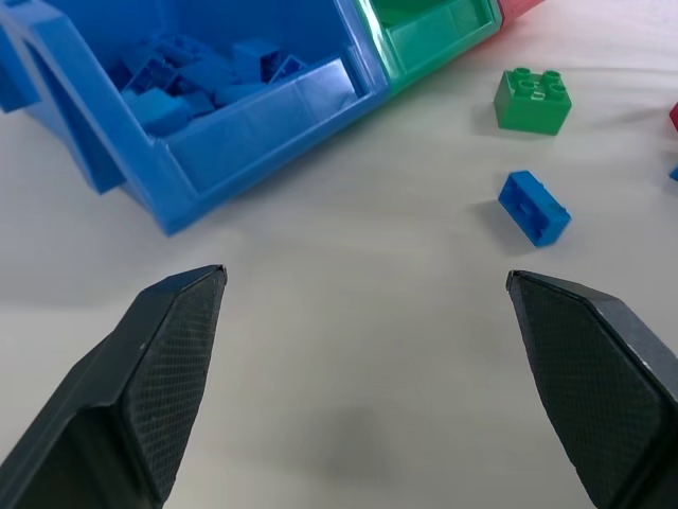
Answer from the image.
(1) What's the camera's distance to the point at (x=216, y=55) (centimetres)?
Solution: 23.8
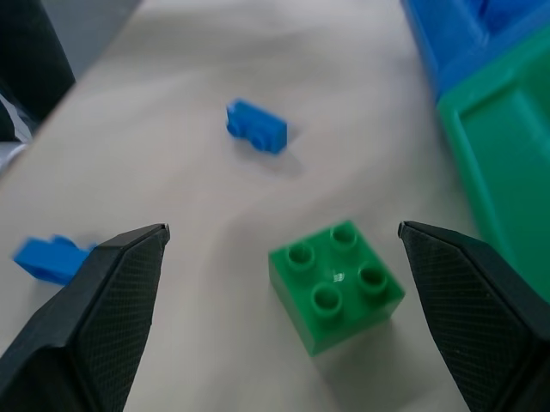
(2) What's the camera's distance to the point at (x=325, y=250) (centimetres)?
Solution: 10.7
